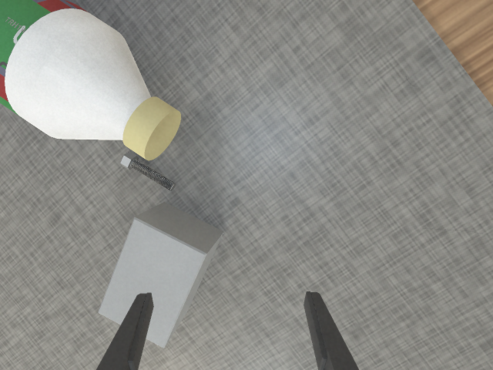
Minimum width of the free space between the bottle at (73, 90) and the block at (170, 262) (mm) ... 30 mm
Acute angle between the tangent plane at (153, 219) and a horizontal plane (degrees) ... 90 deg
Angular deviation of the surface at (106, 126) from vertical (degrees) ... 46 deg
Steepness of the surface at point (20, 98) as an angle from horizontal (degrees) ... 27 deg
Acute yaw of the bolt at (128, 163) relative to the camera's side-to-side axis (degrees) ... 30 deg
